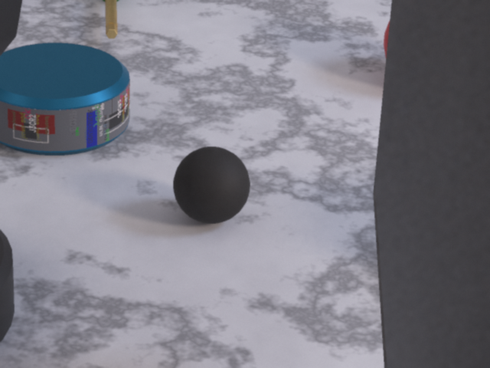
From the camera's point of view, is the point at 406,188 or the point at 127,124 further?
the point at 127,124

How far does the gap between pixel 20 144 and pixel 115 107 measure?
0.057 meters

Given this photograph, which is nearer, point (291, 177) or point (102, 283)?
point (102, 283)

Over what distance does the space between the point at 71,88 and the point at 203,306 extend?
0.182 meters

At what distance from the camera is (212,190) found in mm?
776

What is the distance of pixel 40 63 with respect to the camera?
34.74 inches

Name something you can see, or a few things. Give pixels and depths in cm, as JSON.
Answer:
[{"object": "ball", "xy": [211, 185], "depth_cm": 77.5}]

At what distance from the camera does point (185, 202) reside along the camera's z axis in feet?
2.569

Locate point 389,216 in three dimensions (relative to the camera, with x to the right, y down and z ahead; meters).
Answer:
(0.053, 0.012, 0.568)

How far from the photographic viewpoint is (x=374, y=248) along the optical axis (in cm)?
78.6

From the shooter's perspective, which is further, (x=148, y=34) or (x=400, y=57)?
(x=148, y=34)

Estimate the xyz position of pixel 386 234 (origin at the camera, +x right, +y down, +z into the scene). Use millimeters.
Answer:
(53, 19, 578)

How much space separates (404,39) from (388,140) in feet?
0.191

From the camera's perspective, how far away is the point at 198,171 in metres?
0.778

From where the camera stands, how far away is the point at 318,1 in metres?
1.080

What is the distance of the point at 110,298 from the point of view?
2.407 feet

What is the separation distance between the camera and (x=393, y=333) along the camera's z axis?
51.9 centimetres

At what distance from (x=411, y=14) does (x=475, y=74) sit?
0.181 metres
